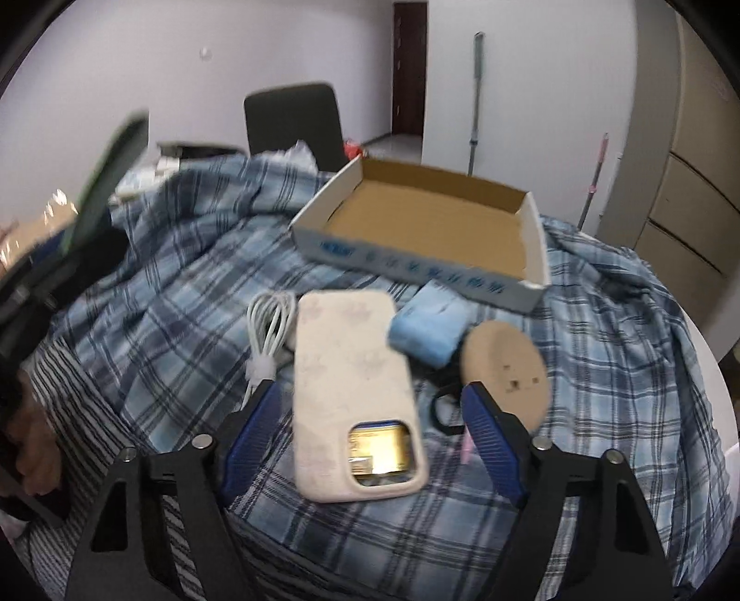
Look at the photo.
range the spot at <430, 176> to the spot at <283, 503> (mm)	382
range the spot at <145, 330> to the spot at <375, 451> (mm)	218
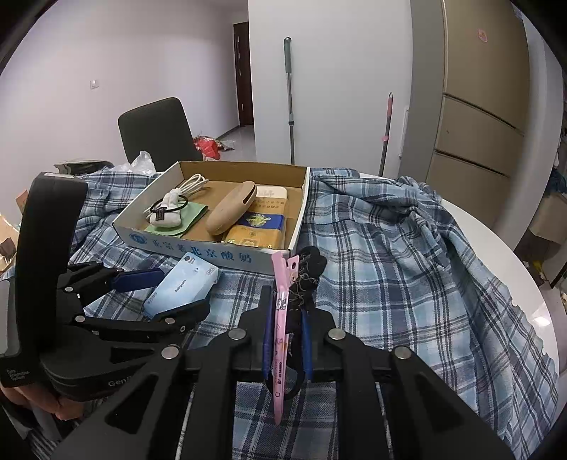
range the spot at <445, 141> to the spot at <233, 191> (mm)	878
range the spot at <344, 104> to the spot at <290, 113> (mm)	325
